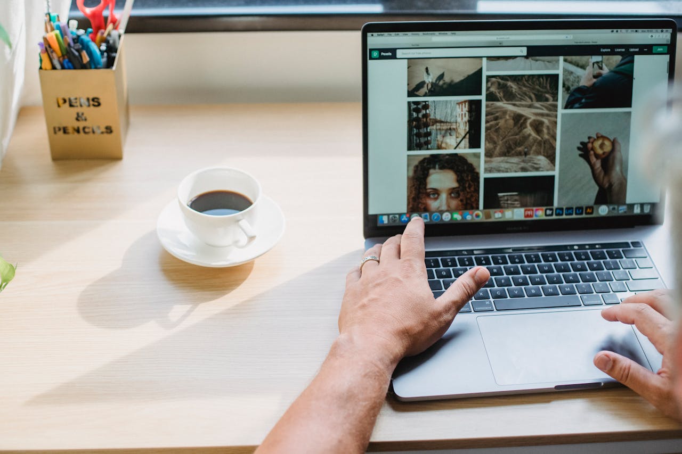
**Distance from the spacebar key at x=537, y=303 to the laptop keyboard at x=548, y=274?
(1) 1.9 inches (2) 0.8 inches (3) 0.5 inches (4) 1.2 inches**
(1) 1.9 inches

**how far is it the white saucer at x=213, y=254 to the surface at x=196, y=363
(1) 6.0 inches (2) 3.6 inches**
(1) 6.0 inches

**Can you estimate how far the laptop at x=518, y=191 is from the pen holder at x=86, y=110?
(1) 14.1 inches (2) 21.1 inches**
(2) 21.1 inches

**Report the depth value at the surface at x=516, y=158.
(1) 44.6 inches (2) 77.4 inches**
(1) 44.6 inches

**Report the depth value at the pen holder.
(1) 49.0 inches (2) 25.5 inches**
(1) 49.0 inches

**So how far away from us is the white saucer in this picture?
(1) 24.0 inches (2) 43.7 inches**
(2) 43.7 inches

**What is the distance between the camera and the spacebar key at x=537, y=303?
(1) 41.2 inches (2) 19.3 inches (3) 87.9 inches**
(1) 41.2 inches

